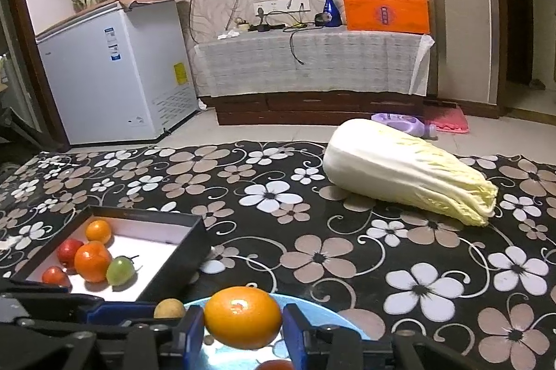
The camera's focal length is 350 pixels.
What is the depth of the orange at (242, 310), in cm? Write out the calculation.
Physical size ~ 2.8 cm
Edges: (242, 286), (242, 349)
Apparent size = 349 - 286 = 63 px
Distance = focal length * physical size / apparent size = 350 * 2.8 / 63 = 15.6 cm
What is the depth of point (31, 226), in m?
0.485
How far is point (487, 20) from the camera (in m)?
1.289
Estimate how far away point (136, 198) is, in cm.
49.0
